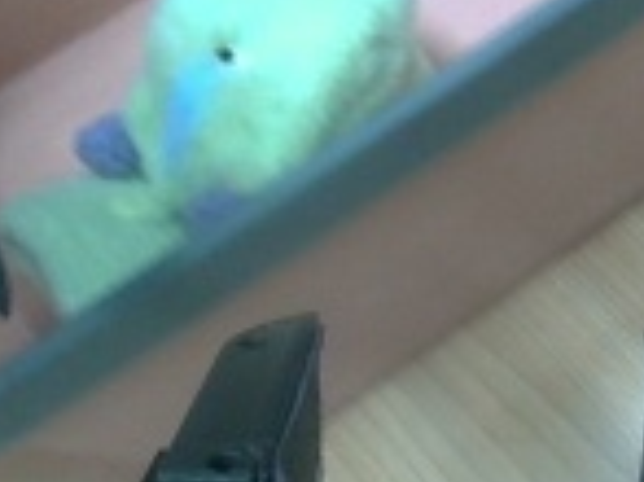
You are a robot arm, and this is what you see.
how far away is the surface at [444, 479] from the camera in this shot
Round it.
22 cm.
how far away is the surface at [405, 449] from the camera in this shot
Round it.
22 cm.
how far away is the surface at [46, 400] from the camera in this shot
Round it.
16 cm.
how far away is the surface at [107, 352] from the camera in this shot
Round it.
16 cm.
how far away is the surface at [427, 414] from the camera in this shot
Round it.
23 cm.
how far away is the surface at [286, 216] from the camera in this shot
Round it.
16 cm.
